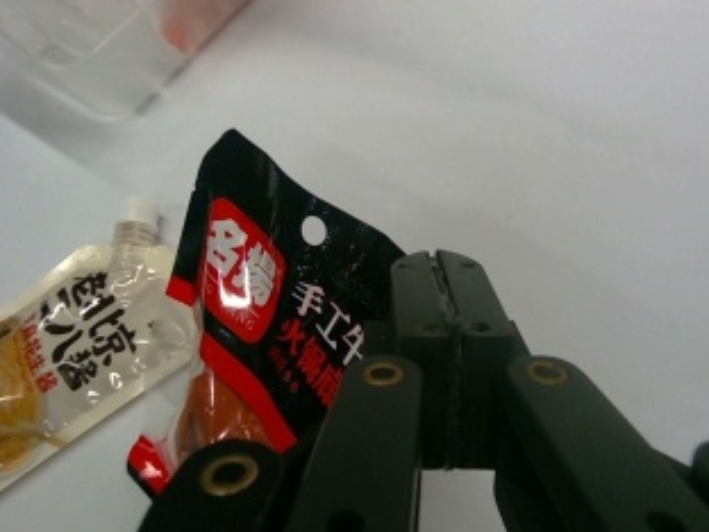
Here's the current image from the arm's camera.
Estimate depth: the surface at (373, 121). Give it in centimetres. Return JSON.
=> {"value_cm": 27.4}
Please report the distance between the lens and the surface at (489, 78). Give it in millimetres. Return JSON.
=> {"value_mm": 267}
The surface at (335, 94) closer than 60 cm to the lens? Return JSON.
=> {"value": true}
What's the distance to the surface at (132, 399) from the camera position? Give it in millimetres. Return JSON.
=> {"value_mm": 232}
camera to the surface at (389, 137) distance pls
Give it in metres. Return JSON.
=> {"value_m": 0.266}
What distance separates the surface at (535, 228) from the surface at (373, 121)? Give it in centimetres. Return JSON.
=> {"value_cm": 10.9}
